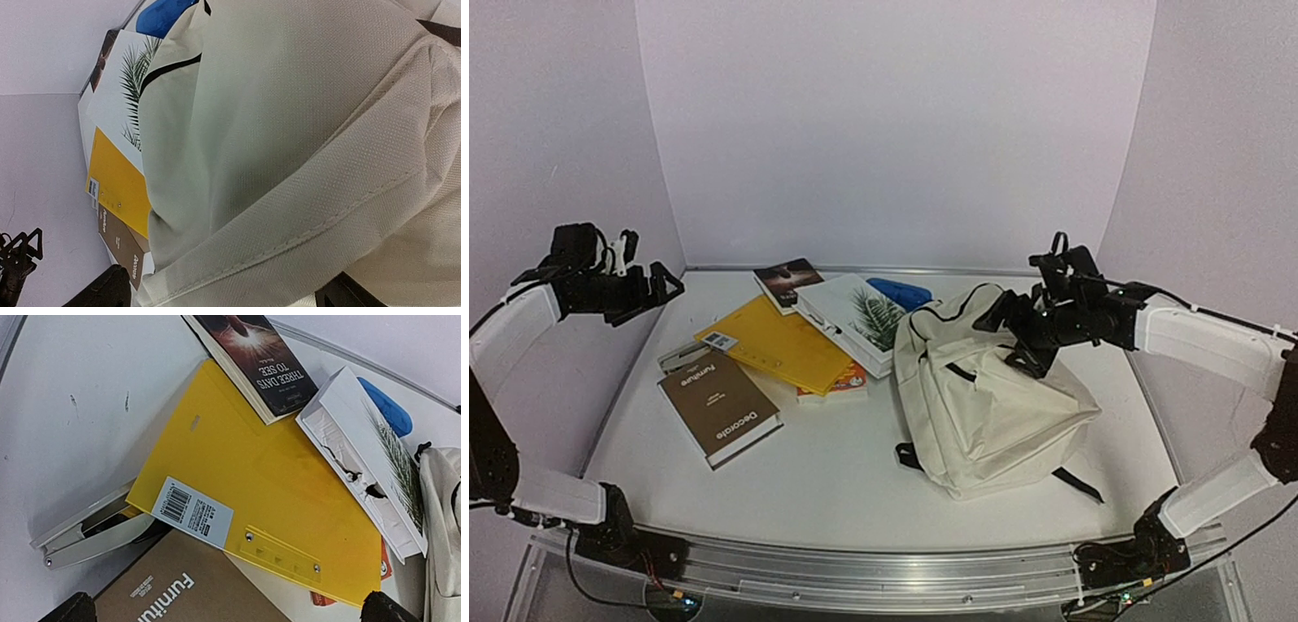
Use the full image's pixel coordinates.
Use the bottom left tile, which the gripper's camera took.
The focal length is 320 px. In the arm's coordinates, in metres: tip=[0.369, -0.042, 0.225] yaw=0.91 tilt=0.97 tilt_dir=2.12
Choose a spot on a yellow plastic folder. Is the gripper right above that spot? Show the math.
Yellow plastic folder: at (259, 496)
Where the gripper would land: (137, 594)
Gap right in the image: about 0.115 m
Gap up in the image: about 0.101 m
Image right, in the arm's axes = (cos(yaw), sin(yaw)) = (cos(0.91), sin(0.91)) = (0.614, 0.790)
Image up, in the arm's axes = (-sin(yaw), cos(yaw)) = (-0.790, 0.614)
Move = gap right * image right + gap up * image up = 0.115 * (0.614, 0.790) + 0.101 * (-0.790, 0.614) = (-0.009, 0.153) m
Goal = tip + move = (0.369, -0.042) + (-0.009, 0.153) = (0.360, 0.111) m
Length of the move = sqrt((-0.009)^2 + 0.153^2) = 0.153 m
Lined up (within 0.02 m)? 0.153 >= 0.02, so no
